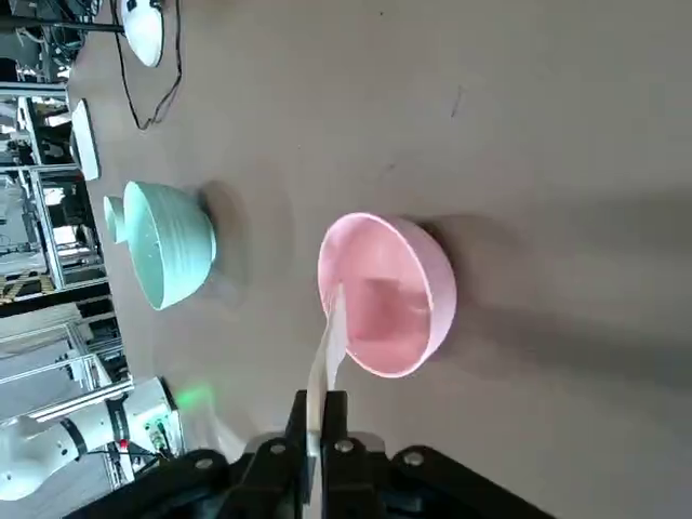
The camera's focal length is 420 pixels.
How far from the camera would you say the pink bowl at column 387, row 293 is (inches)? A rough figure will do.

14 inches

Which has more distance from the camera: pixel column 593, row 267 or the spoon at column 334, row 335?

pixel column 593, row 267

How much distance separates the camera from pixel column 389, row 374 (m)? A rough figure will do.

0.30 meters

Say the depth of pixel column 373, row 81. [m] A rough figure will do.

0.33 meters

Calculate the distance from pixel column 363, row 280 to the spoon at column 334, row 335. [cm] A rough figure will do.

17 centimeters

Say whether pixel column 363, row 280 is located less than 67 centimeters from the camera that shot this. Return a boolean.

true

